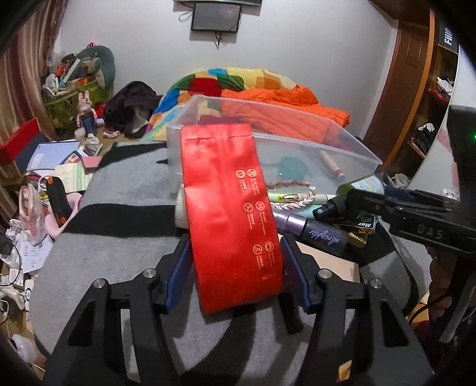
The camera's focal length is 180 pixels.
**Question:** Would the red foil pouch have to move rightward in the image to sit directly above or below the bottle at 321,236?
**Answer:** yes

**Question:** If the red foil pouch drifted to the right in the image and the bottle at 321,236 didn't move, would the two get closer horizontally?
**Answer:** yes

